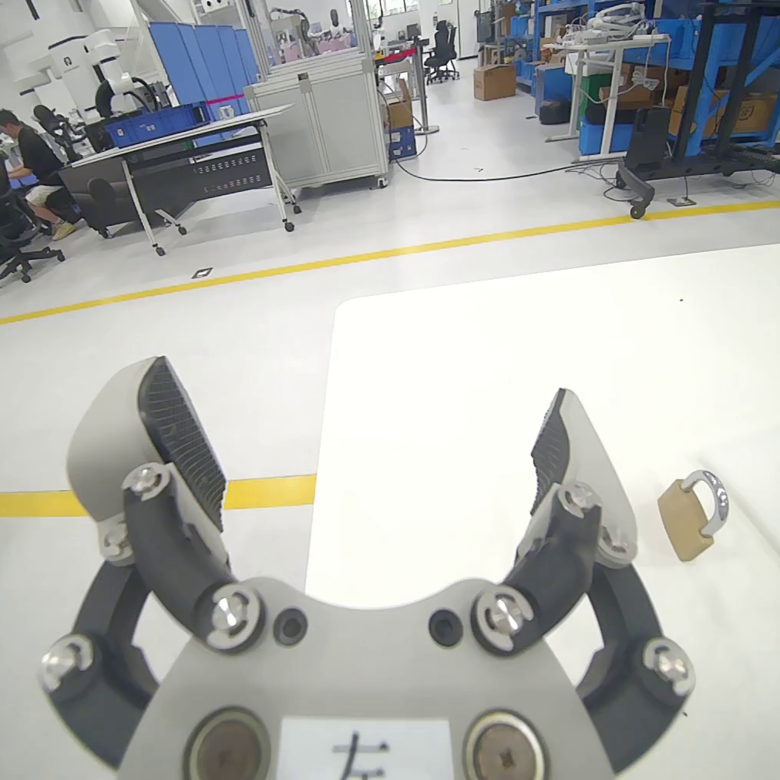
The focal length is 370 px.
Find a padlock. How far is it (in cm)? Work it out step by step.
Location: (689, 521)
Edges: (680, 479), (711, 544)
Size in pixels = sqrt((711 - 680)^2 + (544 - 479)^2) = 72 px
True size: about 4.2 cm
Depth = focal length * true size / size in pixels = 370 * 4.2 / 72 = 21.6 cm
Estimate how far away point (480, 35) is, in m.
5.55
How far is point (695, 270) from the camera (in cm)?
43.8
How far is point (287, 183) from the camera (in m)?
3.07
